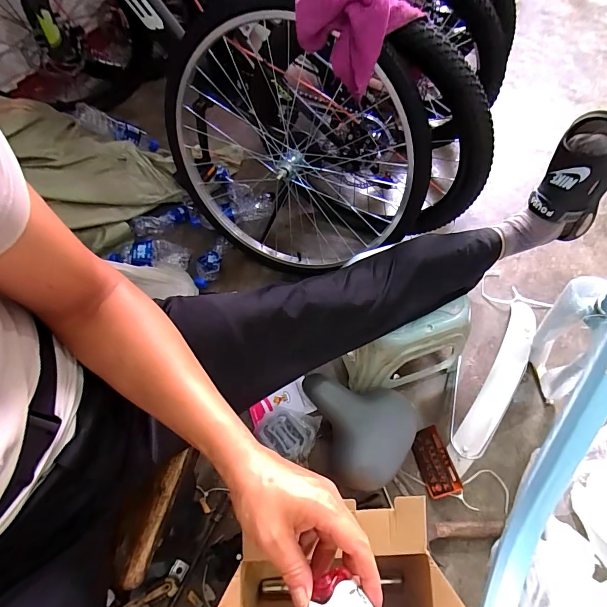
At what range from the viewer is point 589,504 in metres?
0.70

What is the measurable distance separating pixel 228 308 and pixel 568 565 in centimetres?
72.3

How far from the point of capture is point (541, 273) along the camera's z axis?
1.00 metres

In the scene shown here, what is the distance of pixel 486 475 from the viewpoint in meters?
0.74

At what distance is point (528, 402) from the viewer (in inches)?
32.38

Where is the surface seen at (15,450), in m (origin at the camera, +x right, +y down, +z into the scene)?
(-0.222, 0.115, 0.298)

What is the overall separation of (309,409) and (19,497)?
55.8 centimetres

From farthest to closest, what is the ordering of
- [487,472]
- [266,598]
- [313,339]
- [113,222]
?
[113,222] > [487,472] > [266,598] > [313,339]

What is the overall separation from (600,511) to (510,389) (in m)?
0.30

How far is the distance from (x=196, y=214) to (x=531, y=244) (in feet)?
2.70

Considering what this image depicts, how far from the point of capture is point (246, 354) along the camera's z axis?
1.766ft

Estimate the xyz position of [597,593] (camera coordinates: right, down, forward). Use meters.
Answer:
(0.502, 0.495, 0.590)

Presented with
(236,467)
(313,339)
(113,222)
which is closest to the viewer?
(236,467)

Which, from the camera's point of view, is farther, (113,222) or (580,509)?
(113,222)

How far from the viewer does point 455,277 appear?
0.68m

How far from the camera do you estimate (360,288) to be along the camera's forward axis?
59.2 cm

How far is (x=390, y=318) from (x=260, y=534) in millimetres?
409

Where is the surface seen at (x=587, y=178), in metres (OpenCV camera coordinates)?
(0.478, -0.209, 0.599)

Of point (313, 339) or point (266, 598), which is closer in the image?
point (313, 339)

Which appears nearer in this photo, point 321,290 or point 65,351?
point 65,351

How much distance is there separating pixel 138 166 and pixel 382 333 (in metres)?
0.85

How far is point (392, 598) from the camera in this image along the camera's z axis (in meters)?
0.61

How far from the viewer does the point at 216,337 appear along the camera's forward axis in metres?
0.52
